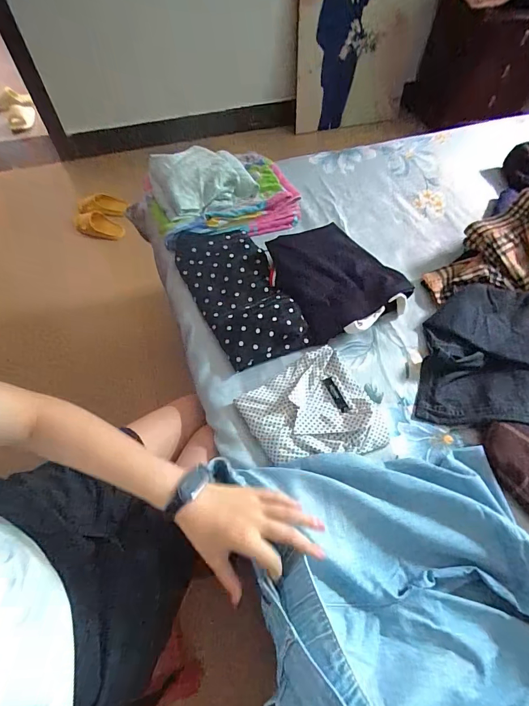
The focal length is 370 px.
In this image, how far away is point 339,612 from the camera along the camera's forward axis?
1.532 ft

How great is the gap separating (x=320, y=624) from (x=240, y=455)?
0.288 meters

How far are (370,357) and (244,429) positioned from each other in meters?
0.273

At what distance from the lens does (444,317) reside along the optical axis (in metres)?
0.721

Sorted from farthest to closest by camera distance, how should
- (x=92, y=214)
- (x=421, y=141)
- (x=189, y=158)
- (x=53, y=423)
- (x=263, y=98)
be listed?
(x=263, y=98)
(x=92, y=214)
(x=421, y=141)
(x=189, y=158)
(x=53, y=423)

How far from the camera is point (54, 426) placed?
0.400 meters

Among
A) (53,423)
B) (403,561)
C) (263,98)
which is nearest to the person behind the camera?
(53,423)

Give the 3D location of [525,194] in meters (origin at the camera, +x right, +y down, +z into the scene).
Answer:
(0.562, -0.340, 0.793)

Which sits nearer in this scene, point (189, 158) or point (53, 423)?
point (53, 423)

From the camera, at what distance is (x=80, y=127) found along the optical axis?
1.885 meters

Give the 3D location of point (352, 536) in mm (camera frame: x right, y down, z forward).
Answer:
(127, 264, 531)

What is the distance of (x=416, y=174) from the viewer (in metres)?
0.987

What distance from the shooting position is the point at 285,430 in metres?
0.597

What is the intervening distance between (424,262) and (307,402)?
46.5cm

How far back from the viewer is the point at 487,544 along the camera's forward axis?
0.504 meters

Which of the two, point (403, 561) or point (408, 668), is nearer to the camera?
point (408, 668)

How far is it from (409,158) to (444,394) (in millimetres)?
697

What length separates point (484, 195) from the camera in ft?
3.113

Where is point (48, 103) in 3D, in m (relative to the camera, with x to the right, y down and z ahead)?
(-0.847, -0.976, 1.446)

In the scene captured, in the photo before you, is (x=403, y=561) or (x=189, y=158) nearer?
(x=403, y=561)

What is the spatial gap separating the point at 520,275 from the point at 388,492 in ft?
1.743

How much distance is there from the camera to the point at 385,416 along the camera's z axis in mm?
643

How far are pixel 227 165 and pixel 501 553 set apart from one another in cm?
87.7
